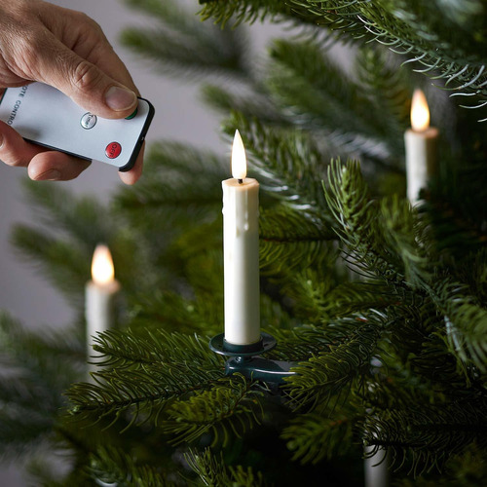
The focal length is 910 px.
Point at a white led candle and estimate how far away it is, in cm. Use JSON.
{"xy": [241, 251], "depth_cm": 41.5}
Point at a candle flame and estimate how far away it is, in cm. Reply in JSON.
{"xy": [239, 158], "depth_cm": 42.7}
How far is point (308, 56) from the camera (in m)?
0.634
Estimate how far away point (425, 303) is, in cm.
42.8
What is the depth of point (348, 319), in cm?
44.3
